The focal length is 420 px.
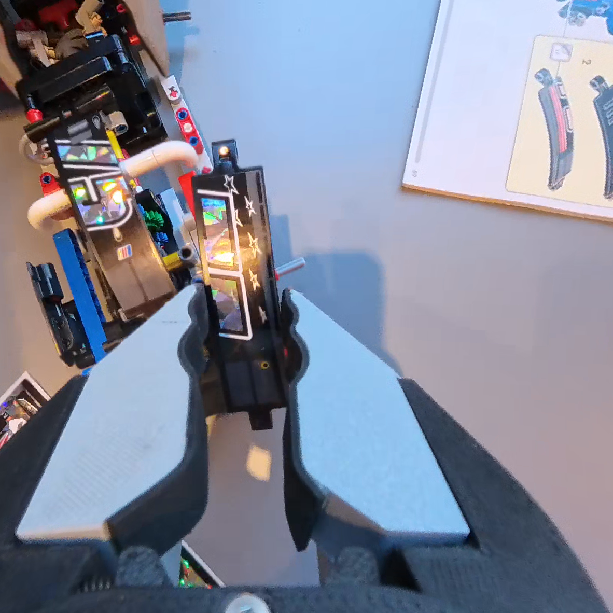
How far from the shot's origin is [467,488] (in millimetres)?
73

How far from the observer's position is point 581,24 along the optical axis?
0.812ft

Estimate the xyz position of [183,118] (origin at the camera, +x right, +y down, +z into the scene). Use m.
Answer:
(-0.068, -0.099, 0.222)

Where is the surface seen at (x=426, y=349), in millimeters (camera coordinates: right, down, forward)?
(57, 24, 223)

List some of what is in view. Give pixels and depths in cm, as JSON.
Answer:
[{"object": "shiny star sticker", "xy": [235, 256], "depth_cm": 13.6}, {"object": "open instruction booklet", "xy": [555, 106], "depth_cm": 24.1}]

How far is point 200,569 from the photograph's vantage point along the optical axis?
0.661 ft

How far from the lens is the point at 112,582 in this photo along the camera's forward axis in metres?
0.06

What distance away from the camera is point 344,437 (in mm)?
80

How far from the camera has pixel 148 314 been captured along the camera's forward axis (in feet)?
0.55

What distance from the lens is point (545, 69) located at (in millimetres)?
244

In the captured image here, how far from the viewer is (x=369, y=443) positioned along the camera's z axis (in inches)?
3.13
